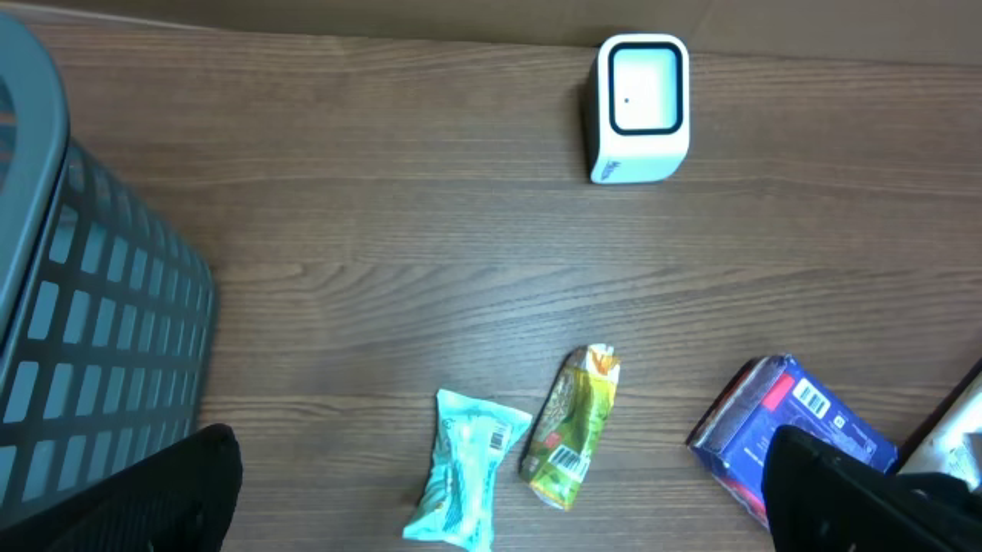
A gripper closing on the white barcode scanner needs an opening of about 99 mm.
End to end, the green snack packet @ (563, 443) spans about 137 mm.
